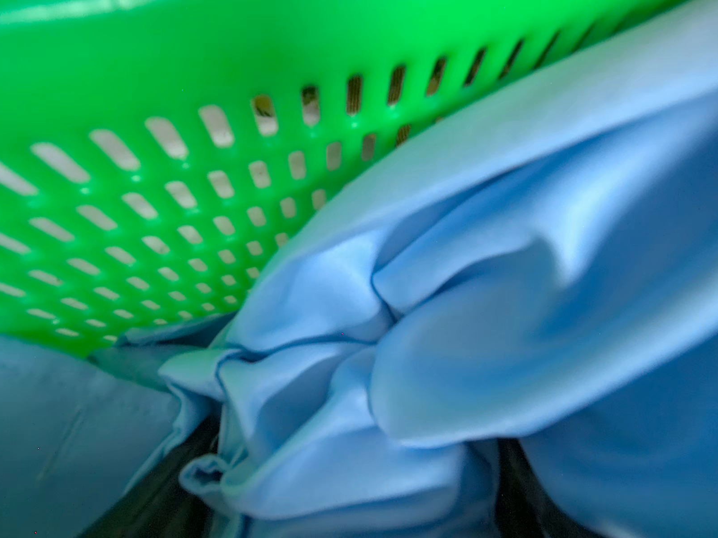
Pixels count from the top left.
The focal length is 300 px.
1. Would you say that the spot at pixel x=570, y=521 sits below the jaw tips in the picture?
Yes.
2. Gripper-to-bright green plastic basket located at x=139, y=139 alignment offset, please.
Left: 4.2 cm, up: 8.1 cm.
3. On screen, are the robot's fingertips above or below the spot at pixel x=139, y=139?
Below.
